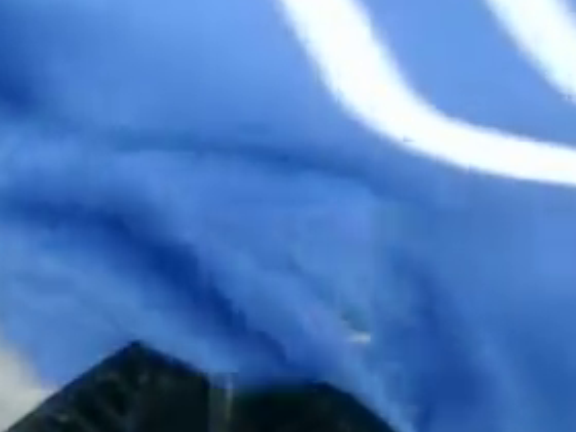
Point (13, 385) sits 144 millimeters from the camera.
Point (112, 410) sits 111 millimeters from the camera.
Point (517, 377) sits 139 millimeters from the camera.
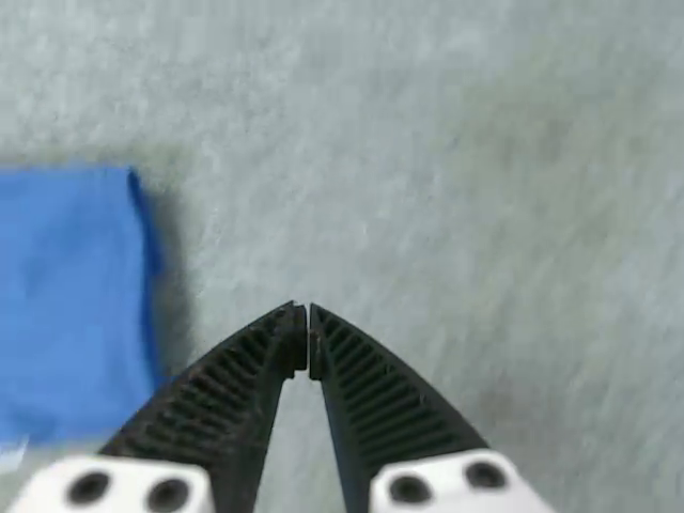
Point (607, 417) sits 275 millimeters from the camera.
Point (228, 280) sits 257 millimeters from the camera.
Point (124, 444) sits 83 millimeters from the camera.
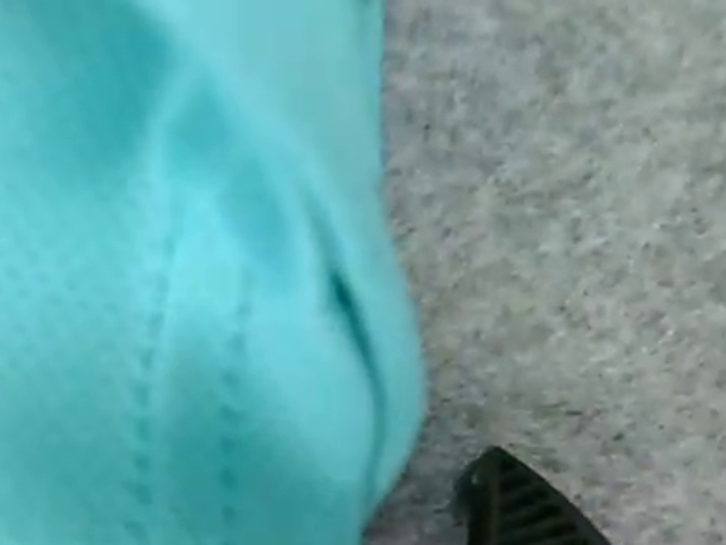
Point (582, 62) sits 108 millimeters from the camera.
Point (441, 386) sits 118 millimeters from the camera.
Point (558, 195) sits 112 millimeters from the camera.
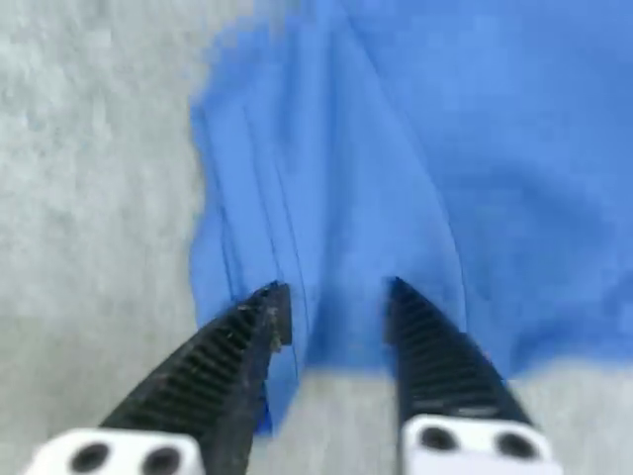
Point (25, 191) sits 136 millimeters from the camera.
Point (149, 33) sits 121 millimeters from the camera.
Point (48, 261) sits 148 millimeters from the camera.
